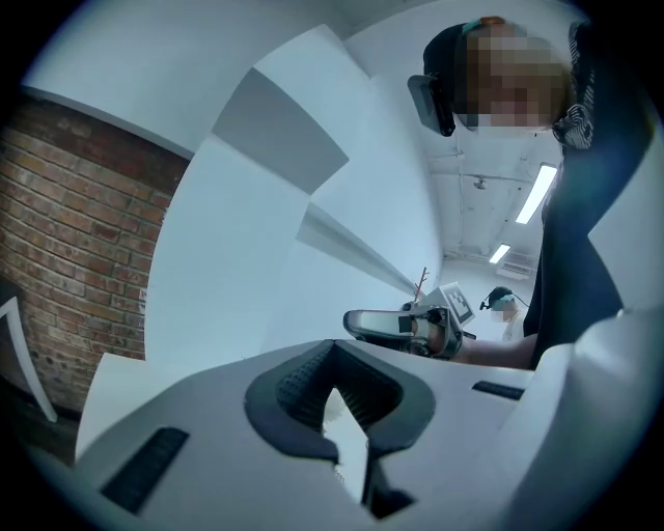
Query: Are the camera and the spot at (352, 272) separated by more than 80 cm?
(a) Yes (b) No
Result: (a) Yes
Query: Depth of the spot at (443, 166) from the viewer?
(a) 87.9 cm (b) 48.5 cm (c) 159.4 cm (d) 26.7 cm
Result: (c) 159.4 cm
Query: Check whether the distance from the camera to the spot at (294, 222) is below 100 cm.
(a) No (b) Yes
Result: (b) Yes
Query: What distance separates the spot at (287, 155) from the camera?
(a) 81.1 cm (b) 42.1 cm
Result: (b) 42.1 cm
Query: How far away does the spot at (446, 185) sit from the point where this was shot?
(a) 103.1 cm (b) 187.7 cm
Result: (b) 187.7 cm
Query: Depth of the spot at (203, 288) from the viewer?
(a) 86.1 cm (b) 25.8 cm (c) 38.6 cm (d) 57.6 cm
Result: (c) 38.6 cm
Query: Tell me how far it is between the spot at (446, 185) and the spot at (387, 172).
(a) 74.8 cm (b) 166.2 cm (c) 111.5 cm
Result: (b) 166.2 cm
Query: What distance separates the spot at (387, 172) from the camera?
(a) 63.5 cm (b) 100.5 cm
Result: (b) 100.5 cm
